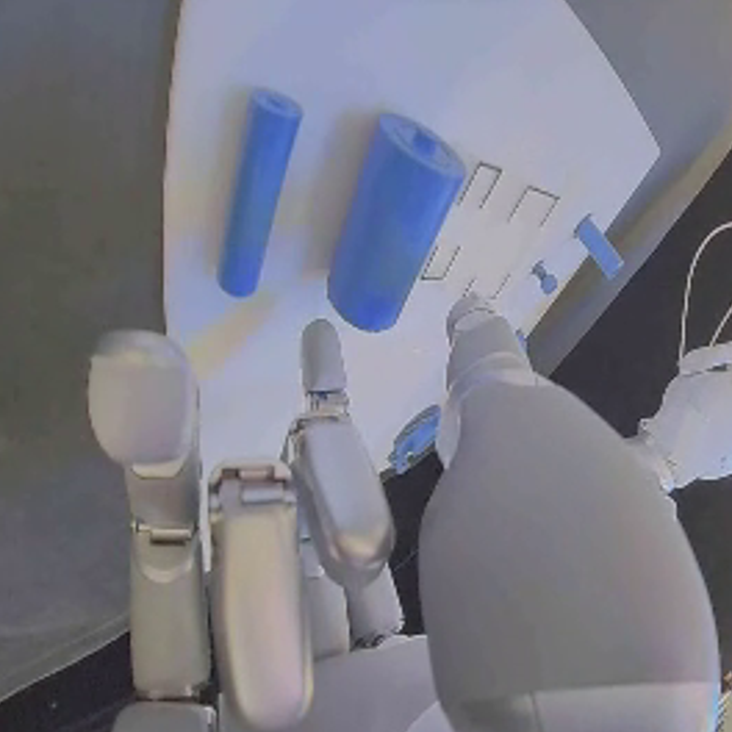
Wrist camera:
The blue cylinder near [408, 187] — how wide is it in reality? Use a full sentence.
The true width of the blue cylinder near [408, 187] is 1.2 inches.
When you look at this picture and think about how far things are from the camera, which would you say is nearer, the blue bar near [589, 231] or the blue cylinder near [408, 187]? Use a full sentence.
Comparing the blue bar near [589, 231] with the blue cylinder near [408, 187], the nearer to the camera is the blue cylinder.
